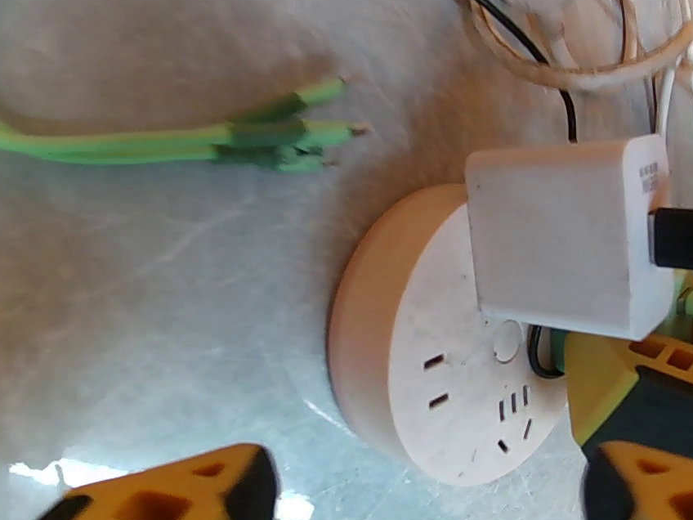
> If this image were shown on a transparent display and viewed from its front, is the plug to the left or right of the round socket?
right
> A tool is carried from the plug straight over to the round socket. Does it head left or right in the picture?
left
